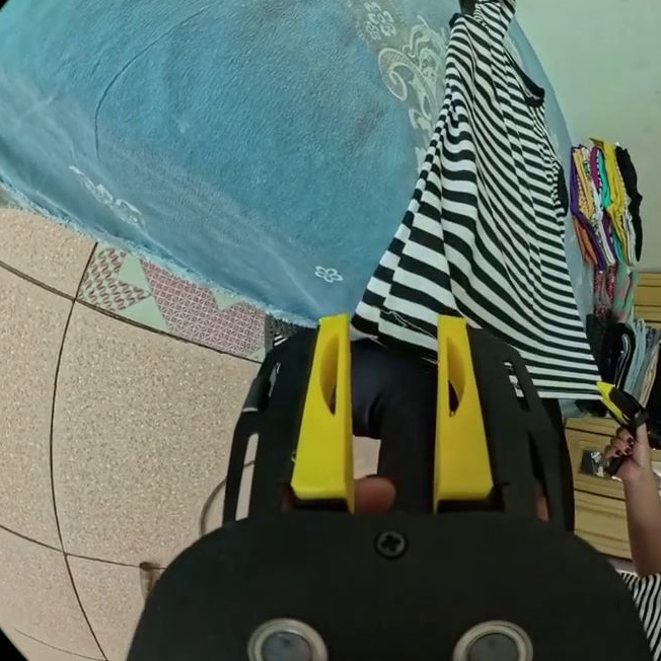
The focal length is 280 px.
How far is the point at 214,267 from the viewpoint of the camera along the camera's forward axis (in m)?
0.33

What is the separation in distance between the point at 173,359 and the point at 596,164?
4.812 feet

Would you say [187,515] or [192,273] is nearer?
[192,273]

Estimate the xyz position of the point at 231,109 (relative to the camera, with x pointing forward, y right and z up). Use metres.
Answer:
(0.128, -0.061, 0.119)

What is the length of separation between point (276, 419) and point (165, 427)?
743 mm

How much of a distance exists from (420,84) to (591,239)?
960 millimetres

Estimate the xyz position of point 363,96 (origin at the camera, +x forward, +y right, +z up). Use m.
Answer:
(0.168, 0.015, 0.171)

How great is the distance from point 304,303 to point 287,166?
0.817 ft

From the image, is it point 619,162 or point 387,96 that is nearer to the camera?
point 387,96

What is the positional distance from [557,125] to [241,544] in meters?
1.16

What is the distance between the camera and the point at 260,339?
79.8 cm

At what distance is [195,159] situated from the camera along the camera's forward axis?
141mm

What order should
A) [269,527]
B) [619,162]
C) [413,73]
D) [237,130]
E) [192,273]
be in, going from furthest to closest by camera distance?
1. [619,162]
2. [192,273]
3. [413,73]
4. [237,130]
5. [269,527]

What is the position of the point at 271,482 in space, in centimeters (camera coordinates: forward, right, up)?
(6.7, -1.6, -3.8)

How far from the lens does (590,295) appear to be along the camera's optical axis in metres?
0.98

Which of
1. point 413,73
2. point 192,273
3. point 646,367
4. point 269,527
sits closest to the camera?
point 269,527

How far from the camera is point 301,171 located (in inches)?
6.42

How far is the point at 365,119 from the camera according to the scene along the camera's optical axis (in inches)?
6.79

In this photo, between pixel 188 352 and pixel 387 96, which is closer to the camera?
pixel 387 96

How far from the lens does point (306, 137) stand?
0.504 ft

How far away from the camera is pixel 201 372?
0.71 metres

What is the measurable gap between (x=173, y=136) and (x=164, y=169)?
0.095 ft

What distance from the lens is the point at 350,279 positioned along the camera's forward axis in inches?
9.66
